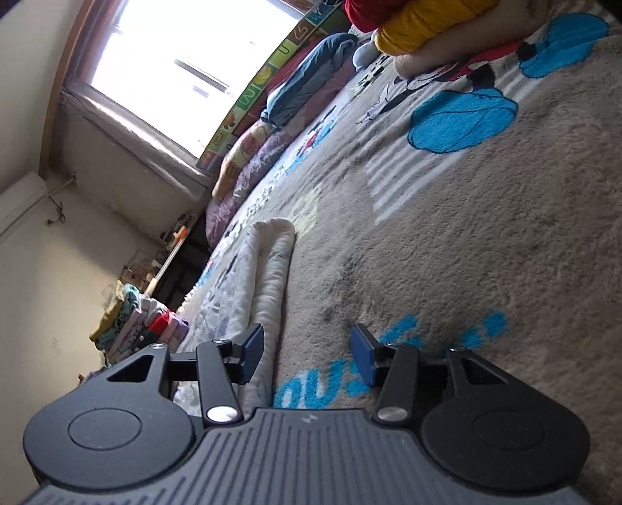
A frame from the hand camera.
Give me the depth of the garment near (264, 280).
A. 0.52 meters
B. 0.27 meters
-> B. 0.27 meters
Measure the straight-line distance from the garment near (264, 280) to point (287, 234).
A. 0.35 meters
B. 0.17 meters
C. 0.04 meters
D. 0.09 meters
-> D. 0.09 meters
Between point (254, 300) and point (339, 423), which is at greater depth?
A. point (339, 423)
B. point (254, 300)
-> B. point (254, 300)
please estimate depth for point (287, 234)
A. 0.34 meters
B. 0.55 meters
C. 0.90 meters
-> A. 0.34 meters
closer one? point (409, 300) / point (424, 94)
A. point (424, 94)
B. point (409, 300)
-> B. point (409, 300)
